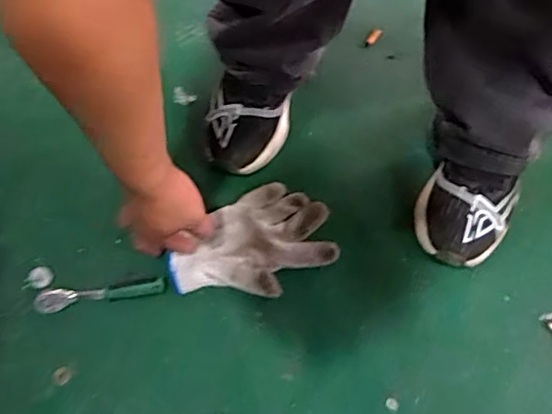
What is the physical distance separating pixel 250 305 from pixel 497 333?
0.285 meters

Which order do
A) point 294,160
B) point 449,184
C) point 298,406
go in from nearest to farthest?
point 298,406 → point 449,184 → point 294,160

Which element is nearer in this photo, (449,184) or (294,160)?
(449,184)

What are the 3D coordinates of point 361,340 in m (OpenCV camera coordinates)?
(0.098, 0.154, 0.614)

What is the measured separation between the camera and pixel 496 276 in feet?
2.089

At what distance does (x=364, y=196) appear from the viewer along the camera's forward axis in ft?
2.298

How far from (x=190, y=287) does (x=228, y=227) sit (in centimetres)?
8.7

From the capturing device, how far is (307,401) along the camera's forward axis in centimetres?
58.1

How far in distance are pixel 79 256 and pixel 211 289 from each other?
173 millimetres

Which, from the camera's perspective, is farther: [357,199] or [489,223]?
[357,199]

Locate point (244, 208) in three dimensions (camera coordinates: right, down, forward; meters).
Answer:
(-0.039, 0.001, 0.670)

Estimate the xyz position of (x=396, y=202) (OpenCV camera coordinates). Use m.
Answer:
(0.155, -0.005, 0.689)

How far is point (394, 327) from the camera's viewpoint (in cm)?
61.8

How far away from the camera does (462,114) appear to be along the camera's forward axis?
1.929ft

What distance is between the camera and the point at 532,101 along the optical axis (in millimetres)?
590

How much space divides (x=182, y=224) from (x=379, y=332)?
0.261m

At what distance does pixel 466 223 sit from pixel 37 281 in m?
0.508

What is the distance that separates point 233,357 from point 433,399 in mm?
223

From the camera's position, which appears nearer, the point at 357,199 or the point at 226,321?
the point at 226,321

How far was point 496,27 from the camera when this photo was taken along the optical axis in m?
0.562

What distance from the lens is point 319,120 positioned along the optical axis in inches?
29.66

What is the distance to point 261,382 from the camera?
587 millimetres

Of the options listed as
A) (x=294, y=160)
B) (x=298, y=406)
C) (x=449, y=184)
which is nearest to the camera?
(x=298, y=406)
